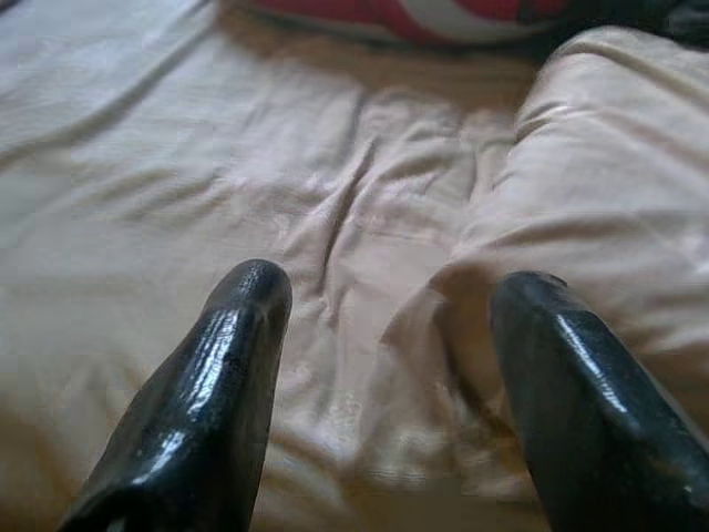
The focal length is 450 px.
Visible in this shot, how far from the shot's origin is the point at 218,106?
55.2 centimetres

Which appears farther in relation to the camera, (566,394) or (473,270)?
(473,270)

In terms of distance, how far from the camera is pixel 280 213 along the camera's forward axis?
436 millimetres

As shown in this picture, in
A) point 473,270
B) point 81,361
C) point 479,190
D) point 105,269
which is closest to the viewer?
point 473,270

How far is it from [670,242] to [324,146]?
0.36 metres

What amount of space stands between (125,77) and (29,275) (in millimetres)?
330

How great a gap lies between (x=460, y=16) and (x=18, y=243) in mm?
615

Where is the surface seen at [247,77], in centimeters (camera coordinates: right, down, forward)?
(-15.4, -26.1, 61.0)

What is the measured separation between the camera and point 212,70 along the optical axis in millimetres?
609

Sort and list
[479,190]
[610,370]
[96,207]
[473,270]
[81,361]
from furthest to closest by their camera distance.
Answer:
[479,190]
[96,207]
[81,361]
[473,270]
[610,370]

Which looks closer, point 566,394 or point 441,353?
point 566,394

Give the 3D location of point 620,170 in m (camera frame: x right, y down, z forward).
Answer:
(0.208, -0.078, 0.356)

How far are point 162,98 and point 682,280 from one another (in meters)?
0.57

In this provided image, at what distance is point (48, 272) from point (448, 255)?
34.4 centimetres

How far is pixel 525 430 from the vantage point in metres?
0.09

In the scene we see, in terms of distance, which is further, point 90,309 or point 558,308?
point 90,309

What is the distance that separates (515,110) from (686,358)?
0.46 metres

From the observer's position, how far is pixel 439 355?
296 mm

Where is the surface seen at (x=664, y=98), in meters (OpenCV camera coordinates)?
(0.313, -0.176, 0.460)

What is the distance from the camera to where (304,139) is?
1.726 feet

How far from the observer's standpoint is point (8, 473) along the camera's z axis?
0.29 meters

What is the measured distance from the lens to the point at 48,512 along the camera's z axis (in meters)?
0.29

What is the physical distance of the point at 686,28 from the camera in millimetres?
564
